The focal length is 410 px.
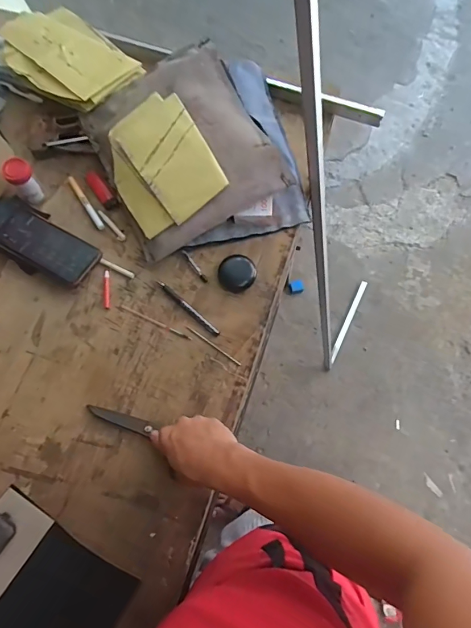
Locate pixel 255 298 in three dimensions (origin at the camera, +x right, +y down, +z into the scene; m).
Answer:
(0.033, -0.023, 0.667)

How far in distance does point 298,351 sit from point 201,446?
113.3 centimetres

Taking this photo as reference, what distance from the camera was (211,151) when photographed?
0.657 metres

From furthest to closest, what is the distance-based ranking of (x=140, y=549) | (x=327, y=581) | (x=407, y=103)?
(x=407, y=103) > (x=140, y=549) > (x=327, y=581)

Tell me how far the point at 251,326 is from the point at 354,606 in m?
0.392

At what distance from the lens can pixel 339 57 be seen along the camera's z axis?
1991 mm

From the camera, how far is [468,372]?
147.9 cm

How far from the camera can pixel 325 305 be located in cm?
104.8

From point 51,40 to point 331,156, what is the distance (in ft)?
4.209

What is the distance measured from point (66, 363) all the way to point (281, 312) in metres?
1.058

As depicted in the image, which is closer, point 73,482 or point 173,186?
point 73,482

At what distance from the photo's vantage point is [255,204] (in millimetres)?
677

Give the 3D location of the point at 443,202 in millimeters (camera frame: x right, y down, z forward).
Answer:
(897, -476, 1778)

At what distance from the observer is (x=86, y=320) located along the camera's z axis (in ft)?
2.226

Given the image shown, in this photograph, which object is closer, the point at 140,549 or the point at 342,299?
the point at 140,549

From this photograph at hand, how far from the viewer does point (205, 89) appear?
0.690m

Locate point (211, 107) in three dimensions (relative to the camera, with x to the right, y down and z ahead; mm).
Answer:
(-37, -326, 684)

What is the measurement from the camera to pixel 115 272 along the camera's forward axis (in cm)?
69.9

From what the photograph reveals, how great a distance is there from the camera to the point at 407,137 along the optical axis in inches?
74.49

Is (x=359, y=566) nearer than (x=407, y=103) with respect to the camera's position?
Yes

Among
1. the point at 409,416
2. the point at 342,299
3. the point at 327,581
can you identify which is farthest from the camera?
the point at 342,299

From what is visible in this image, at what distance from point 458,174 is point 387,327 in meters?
0.814

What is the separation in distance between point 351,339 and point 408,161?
88.2 centimetres
